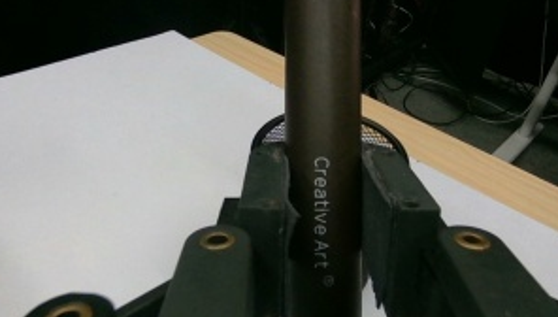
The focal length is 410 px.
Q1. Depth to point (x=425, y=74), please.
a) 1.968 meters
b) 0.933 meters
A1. a)

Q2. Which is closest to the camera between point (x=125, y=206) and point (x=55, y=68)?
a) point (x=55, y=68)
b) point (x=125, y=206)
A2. b)

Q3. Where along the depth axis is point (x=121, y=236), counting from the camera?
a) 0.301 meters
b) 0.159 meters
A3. a)

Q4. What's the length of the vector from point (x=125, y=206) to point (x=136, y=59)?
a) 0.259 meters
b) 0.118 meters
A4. a)

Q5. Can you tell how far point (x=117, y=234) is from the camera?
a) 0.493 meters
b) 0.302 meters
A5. b)

